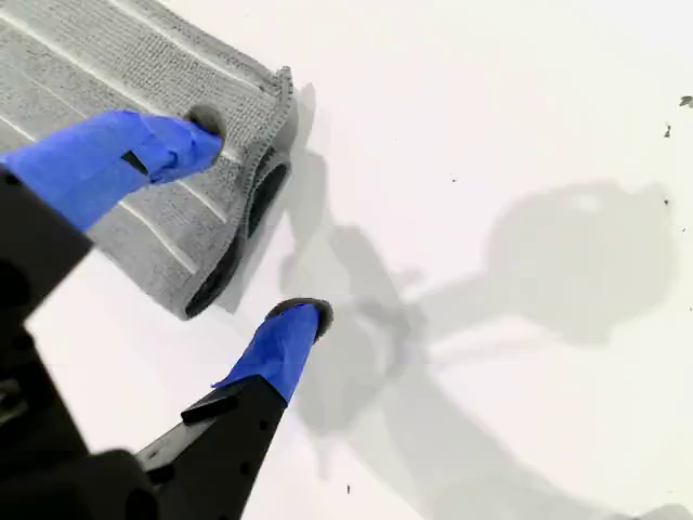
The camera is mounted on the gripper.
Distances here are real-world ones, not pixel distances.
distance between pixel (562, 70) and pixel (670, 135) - 4 cm
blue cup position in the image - not in the image
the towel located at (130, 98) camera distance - 19 cm
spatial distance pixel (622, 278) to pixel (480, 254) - 5 cm
